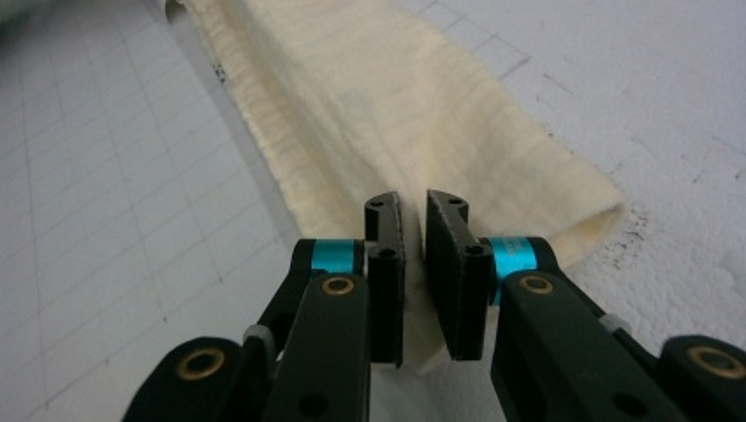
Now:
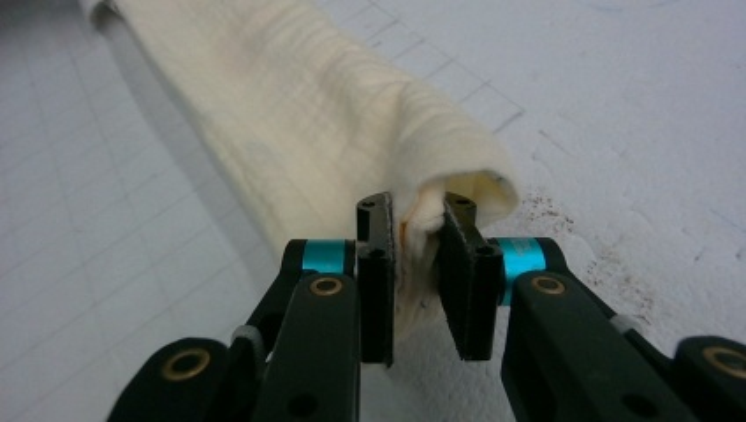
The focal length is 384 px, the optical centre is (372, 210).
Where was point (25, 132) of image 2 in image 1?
[83, 103]
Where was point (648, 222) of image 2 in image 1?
[647, 150]
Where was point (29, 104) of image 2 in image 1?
[86, 80]
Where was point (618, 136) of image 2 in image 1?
[621, 75]
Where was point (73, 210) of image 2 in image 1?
[122, 164]
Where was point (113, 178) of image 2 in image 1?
[156, 136]
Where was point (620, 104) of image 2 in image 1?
[625, 46]
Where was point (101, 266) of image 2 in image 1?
[146, 208]
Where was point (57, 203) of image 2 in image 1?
[109, 159]
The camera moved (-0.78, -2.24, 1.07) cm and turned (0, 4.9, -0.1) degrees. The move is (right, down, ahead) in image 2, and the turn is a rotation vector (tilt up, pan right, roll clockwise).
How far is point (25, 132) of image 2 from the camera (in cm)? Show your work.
Match in image 1: (83, 103)
Lens distortion: small
With the camera's turn undone = (83, 103) rotated by (0, -4.9, 0.1) degrees = (28, 95)
Shift in y = 95 - 132 = -37 px
Pixels from centre = 95 - 210 = -115 px
Depth = (focal length * move down - pixels from centre * move ahead) / shift = (384 * (-2.24) - (-115) * 1.07) / (-37) = (-860.16 - (-123.05)) / (-37) = -737.11 / (-37) = 19.9 cm
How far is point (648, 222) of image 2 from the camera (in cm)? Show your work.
Match in image 1: (647, 150)
Lens distortion: small
With the camera's turn undone = (647, 150) rotated by (0, -4.9, 0.1) degrees = (600, 154)
Shift in y = 154 - 222 = -68 px
Pixels from centre = 154 - 210 = -56 px
Depth = (focal length * move down - pixels from centre * move ahead) / shift = (384 * (-2.24) - (-56) * 1.07) / (-68) = (-860.16 - (-59.92)) / (-68) = -800.24 / (-68) = 11.8 cm
